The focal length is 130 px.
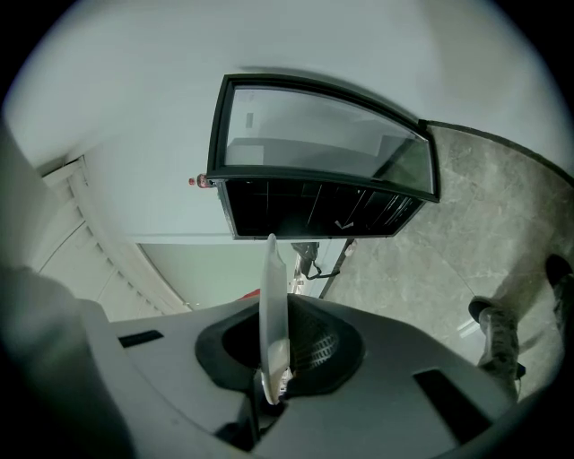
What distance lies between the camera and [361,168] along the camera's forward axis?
1.438ft

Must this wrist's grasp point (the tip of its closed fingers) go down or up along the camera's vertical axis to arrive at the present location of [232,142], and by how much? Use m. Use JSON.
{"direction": "up", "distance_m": 0.320}

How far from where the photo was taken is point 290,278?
6.229ft

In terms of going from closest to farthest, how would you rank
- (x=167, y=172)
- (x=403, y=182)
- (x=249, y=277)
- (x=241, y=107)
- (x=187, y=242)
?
(x=241, y=107), (x=403, y=182), (x=167, y=172), (x=187, y=242), (x=249, y=277)

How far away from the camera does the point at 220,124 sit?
328mm

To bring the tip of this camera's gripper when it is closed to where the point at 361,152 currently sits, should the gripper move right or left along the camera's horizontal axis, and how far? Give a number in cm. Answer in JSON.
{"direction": "right", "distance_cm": 29.6}

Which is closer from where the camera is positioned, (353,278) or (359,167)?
(359,167)

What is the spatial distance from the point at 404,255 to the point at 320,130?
0.938 m

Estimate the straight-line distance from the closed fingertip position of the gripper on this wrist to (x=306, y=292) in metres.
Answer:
1.959

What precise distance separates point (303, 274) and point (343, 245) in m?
0.637

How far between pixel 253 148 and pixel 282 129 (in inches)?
4.65

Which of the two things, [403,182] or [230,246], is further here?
[230,246]

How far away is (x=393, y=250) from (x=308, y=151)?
0.942 m

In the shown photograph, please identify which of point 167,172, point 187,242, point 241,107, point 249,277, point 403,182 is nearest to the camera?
point 241,107

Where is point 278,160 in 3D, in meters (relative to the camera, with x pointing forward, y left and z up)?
(0.387, 0.024, 0.207)

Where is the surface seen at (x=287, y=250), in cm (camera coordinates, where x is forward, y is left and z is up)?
(151.9, -1.4, -24.7)

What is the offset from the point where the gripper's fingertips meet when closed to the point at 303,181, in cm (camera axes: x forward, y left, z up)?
(27.8, -5.8, 19.2)

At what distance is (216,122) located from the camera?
0.319 meters

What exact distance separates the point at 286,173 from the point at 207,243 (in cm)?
107.8

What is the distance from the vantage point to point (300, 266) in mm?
1618

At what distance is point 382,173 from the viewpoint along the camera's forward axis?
45.7cm

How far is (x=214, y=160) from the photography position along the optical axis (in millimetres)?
337

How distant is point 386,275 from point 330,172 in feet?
3.236

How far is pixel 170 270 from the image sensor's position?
5.078 ft

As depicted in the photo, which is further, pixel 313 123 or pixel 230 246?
pixel 230 246

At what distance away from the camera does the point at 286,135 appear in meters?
0.387

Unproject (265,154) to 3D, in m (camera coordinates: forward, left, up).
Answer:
(0.381, 0.062, 0.226)
